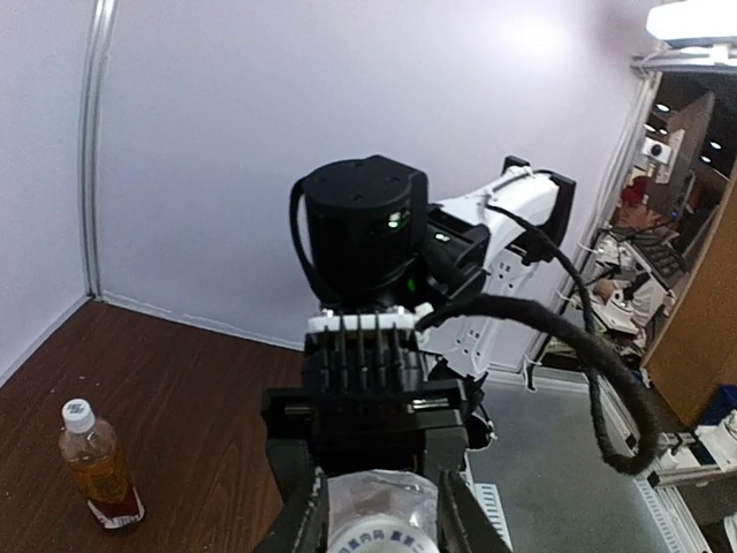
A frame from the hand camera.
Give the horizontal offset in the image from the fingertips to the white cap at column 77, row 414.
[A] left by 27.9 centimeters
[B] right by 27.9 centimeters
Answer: A
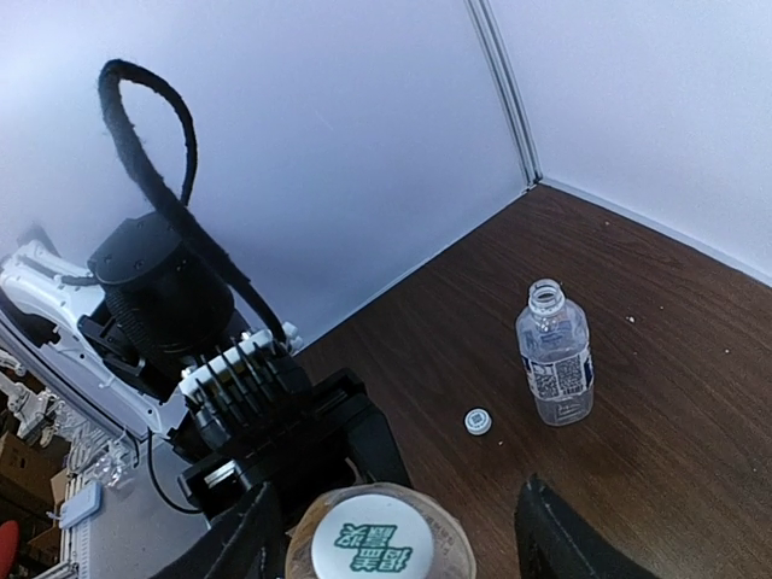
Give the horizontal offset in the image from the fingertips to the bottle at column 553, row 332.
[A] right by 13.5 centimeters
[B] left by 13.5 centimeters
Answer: A
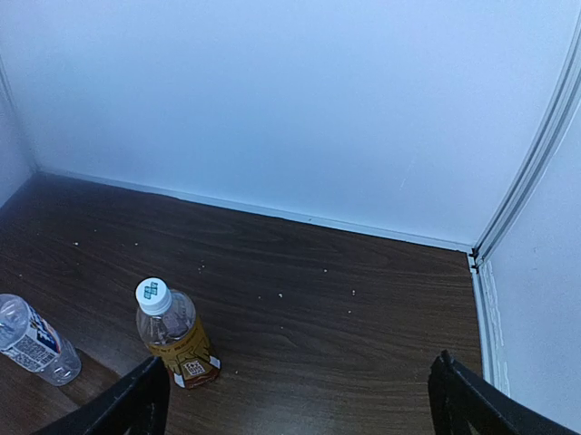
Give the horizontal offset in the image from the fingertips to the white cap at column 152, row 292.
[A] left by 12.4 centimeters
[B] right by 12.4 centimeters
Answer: A
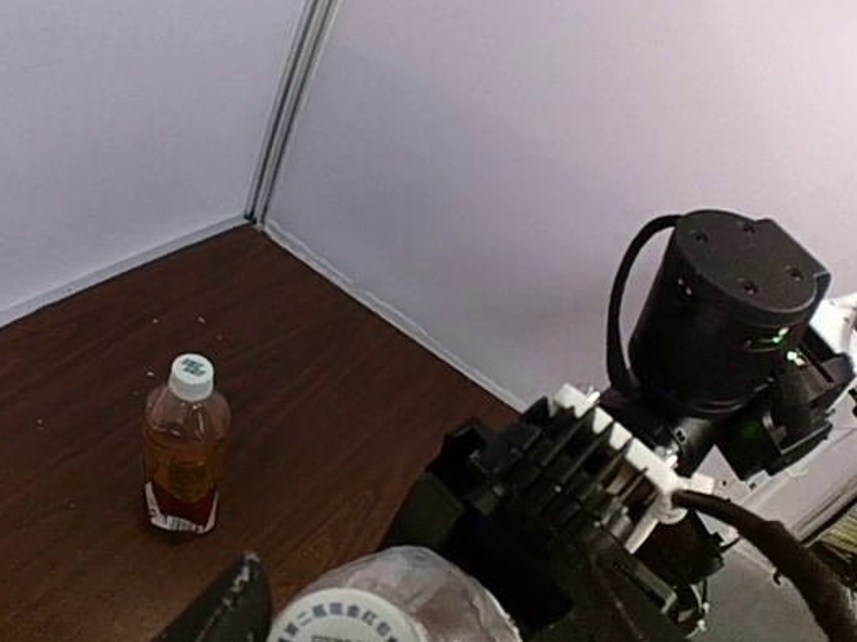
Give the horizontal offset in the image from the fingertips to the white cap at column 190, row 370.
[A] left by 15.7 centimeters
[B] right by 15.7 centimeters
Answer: A
